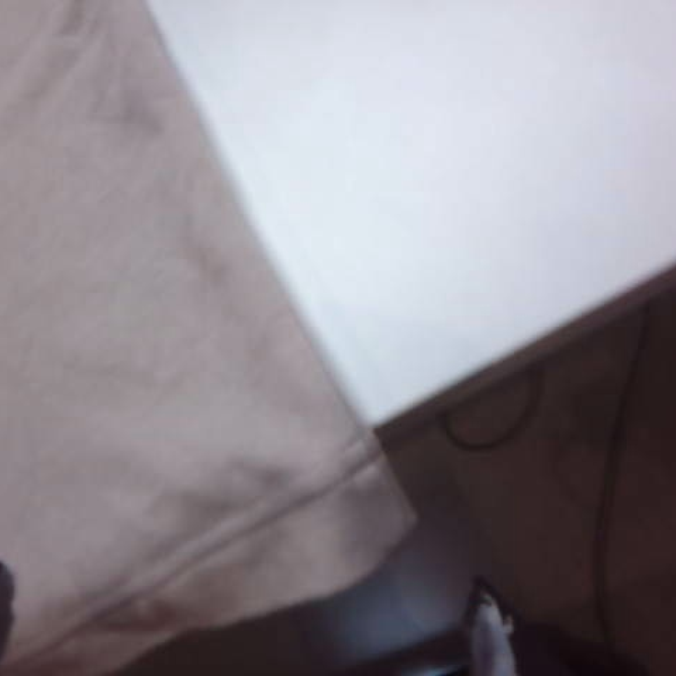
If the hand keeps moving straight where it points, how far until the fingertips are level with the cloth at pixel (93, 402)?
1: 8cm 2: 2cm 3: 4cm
1: 8cm
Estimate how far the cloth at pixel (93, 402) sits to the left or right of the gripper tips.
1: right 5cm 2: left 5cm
2: left 5cm
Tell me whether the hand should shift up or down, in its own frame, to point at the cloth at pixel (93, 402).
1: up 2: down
2: down
